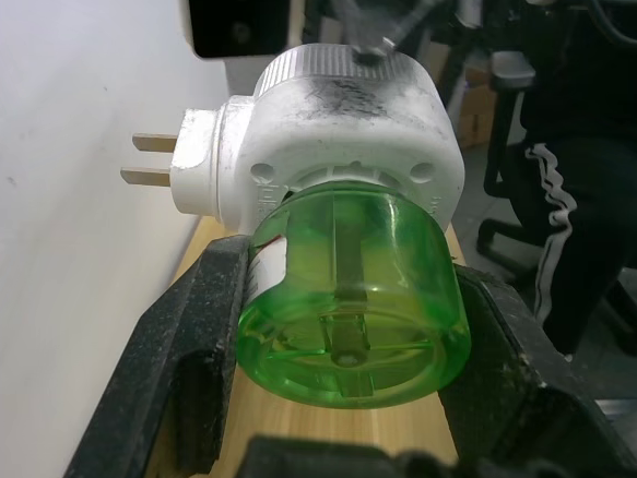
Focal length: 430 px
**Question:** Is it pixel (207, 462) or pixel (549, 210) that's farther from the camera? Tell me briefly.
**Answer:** Comparing pixel (549, 210) and pixel (207, 462), the more distant object is pixel (549, 210).

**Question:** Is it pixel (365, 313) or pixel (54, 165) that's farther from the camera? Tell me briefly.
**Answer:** Comparing pixel (54, 165) and pixel (365, 313), the more distant object is pixel (54, 165).

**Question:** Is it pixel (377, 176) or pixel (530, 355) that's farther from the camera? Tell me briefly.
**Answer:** Comparing pixel (530, 355) and pixel (377, 176), the more distant object is pixel (377, 176).

